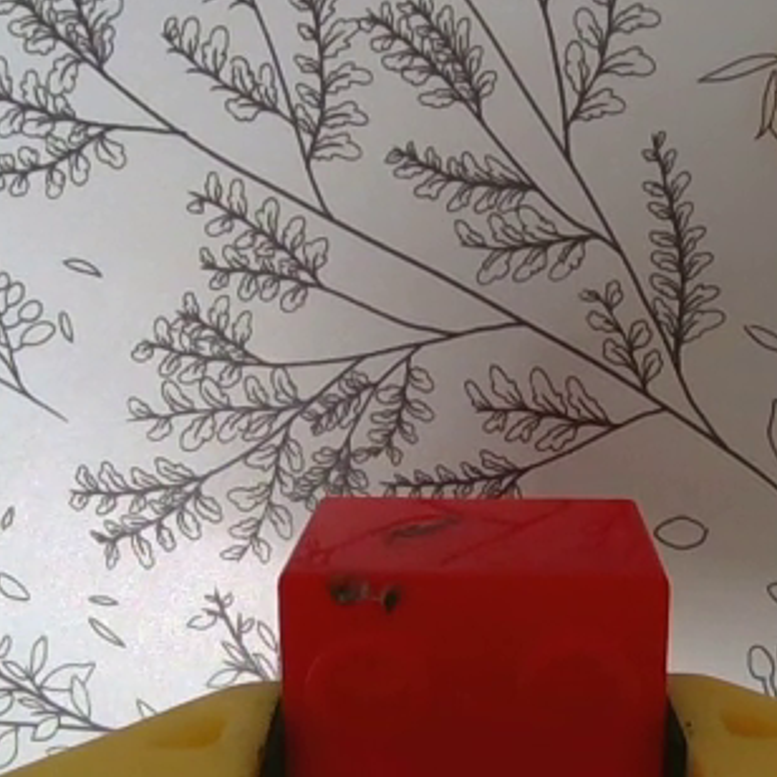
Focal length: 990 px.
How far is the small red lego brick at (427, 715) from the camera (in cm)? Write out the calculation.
Physical span ≈ 3.1 cm
Edges: (286, 715), (664, 715)
Span in the image = 664 − 286 = 378 px
Depth = focal length × physical span ÷ span in the image = 990 × 3.1 ÷ 378 = 8.1 cm
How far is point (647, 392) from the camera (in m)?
0.12
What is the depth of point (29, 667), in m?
0.13
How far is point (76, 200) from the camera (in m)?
0.12
